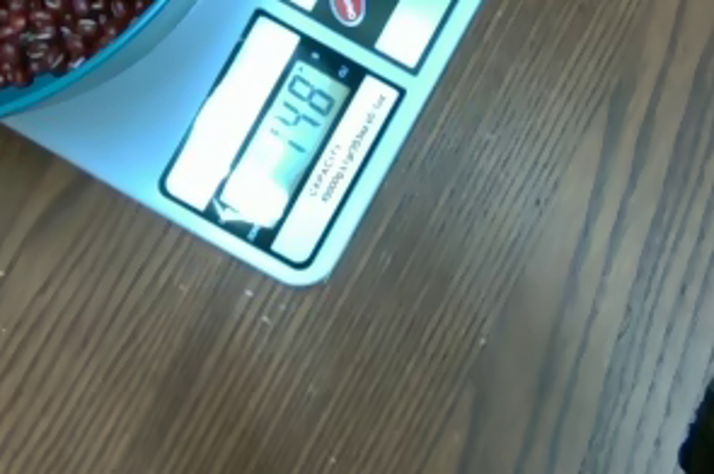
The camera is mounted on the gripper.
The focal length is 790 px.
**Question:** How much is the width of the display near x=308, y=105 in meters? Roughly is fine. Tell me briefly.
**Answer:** About 0.02 meters, judging by the image.

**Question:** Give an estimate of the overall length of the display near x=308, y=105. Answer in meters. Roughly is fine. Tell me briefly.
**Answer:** Around 0.05 meters long.

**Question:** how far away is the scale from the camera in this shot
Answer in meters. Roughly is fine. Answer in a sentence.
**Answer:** The scale sits about 0.25 meters away.

